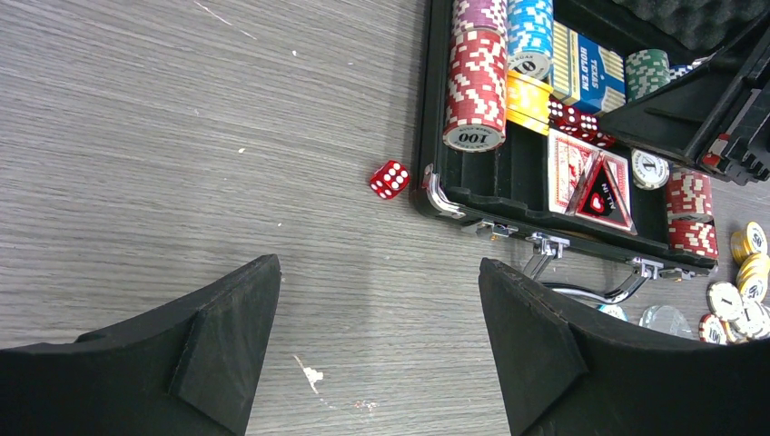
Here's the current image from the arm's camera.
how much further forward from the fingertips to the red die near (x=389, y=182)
about 3.3 inches
